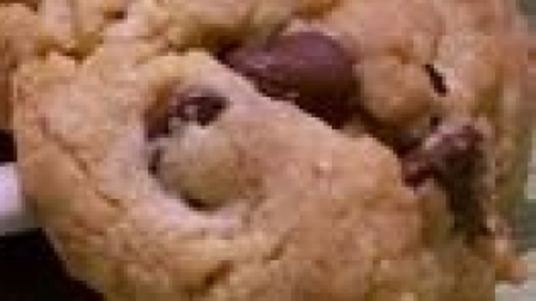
For the chocolate chip seen at (302, 73), the width is 9 millimetres.
End to end, the chocolate chip seen at (302, 73) spans about 16 millimetres.
Seen from the camera, the cookie seen at (259, 121) lies at a depth of 383 millimetres.
